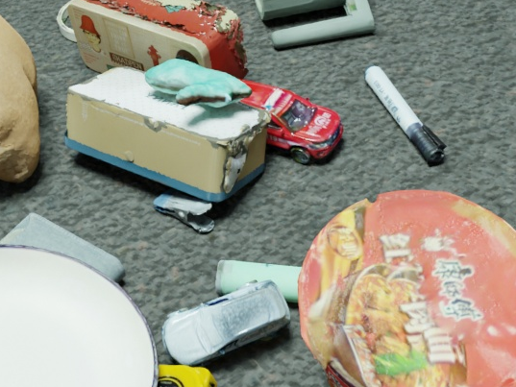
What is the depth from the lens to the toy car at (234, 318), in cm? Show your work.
Edges: (164, 346), (285, 301)
Actual size across the view: about 8.9 cm
Size in pixels = sqrt((285 - 164)^2 + (346 - 301)^2) = 129 px
Focal length: about 880 px
Depth = focal length * actual size / size in pixels = 880 * 8.9 / 129 = 60.7 cm
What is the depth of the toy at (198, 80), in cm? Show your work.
Edges: (149, 68), (243, 97)
Actual size across the view: about 8.1 cm
Size in pixels = sqrt((243 - 149)^2 + (97 - 68)^2) = 98 px
Depth = focal length * actual size / size in pixels = 880 * 8.1 / 98 = 72.7 cm
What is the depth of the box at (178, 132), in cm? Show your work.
Edges: (66, 101), (264, 166)
Actual size across the view: about 17.8 cm
Size in pixels = sqrt((264 - 66)^2 + (166 - 101)^2) = 208 px
Depth = focal length * actual size / size in pixels = 880 * 17.8 / 208 = 75.3 cm
